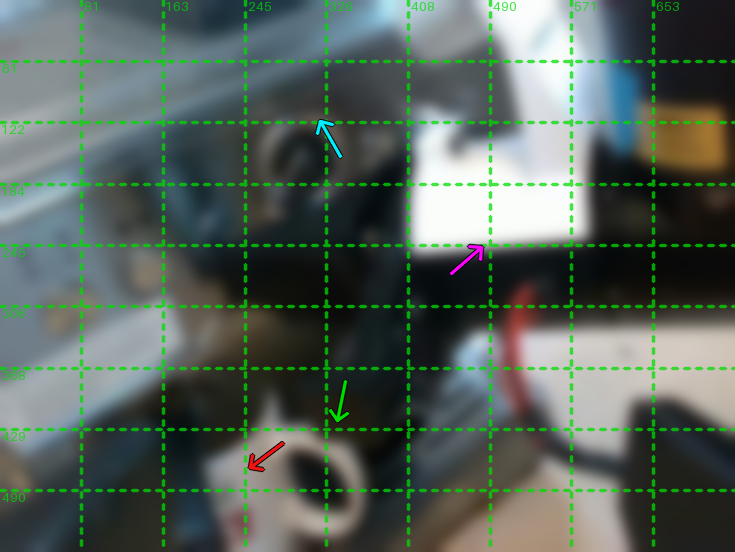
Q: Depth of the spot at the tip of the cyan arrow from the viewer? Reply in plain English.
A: It's about 11.8 in away.
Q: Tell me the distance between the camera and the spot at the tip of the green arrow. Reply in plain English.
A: The depth is 7.6 in.
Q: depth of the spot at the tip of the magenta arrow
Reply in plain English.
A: The depth is 8.1 in.
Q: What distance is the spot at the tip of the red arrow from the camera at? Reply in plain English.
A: Around 14.3 in.
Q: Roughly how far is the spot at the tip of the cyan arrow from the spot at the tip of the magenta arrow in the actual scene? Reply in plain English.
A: It comes to 4.7 in.
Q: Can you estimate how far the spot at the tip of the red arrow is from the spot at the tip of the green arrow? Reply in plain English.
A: Around 7.4 in, point to point.
